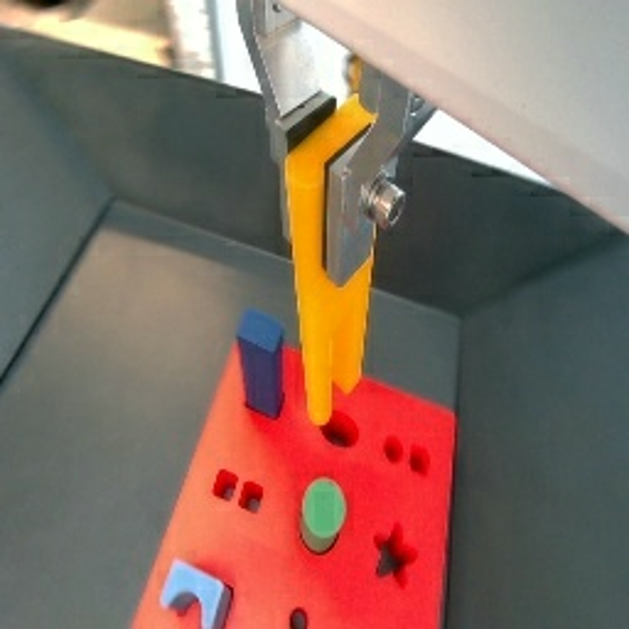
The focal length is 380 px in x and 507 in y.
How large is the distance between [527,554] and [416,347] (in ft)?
0.646

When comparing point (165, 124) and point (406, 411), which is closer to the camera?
point (406, 411)

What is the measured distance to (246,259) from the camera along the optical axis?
0.506 m

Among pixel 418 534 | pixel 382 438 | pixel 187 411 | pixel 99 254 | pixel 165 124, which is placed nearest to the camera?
pixel 418 534

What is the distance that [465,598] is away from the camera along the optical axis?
1.117ft

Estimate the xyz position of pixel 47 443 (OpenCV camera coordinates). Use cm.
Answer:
(-26.9, 10.0, 39.4)

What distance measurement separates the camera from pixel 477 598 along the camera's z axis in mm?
333

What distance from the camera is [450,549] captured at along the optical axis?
14.64 inches

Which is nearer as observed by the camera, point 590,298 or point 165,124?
point 590,298

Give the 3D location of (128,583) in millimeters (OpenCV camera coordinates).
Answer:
(-163, 185, 347)

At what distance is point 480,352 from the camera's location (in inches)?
17.46

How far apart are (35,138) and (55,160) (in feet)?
0.088

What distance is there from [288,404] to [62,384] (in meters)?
0.257

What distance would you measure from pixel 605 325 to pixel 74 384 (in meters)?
0.541

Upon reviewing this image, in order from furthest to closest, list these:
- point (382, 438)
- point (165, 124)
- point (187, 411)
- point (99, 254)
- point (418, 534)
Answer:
point (99, 254), point (165, 124), point (187, 411), point (382, 438), point (418, 534)

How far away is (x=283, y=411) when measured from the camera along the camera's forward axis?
0.371 meters

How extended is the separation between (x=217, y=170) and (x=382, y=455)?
0.314 meters

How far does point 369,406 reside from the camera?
37.9cm

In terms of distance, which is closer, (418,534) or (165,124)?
(418,534)

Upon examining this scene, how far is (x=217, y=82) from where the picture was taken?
416mm

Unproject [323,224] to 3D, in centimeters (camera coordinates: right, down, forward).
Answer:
(0.6, -2.4, 13.6)

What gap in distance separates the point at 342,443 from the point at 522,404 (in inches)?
7.16

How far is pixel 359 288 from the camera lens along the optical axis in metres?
0.183
